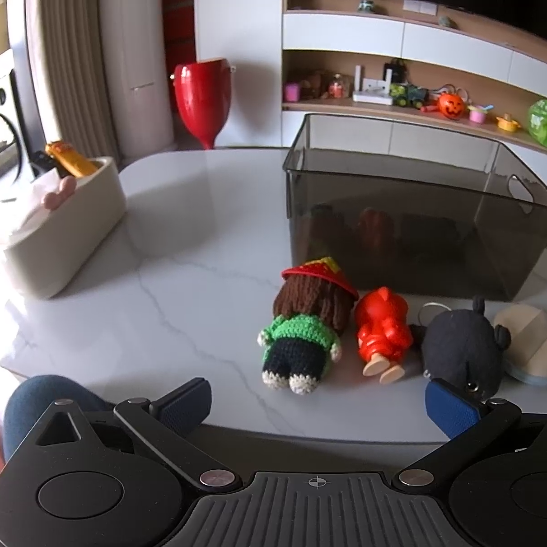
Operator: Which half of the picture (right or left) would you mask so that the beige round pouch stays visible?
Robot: Left
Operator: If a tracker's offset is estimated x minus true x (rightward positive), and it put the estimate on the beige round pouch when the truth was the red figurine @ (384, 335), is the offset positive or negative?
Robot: Positive
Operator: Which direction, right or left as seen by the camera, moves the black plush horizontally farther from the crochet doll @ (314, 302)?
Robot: Right
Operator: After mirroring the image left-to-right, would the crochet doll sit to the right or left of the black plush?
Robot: Right
